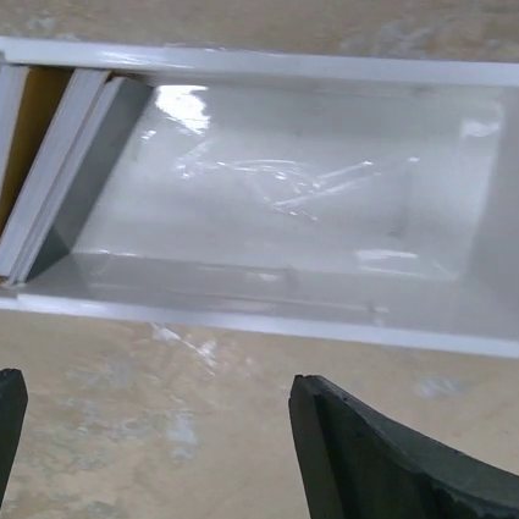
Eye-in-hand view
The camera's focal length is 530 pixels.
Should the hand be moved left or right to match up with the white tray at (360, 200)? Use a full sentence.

To center on the white tray at (360, 200), the arm must translate right.

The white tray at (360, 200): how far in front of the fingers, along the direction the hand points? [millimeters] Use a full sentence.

Moving straight along its axis, the tool tip reaches the level of the white tray at (360, 200) after 109 mm.

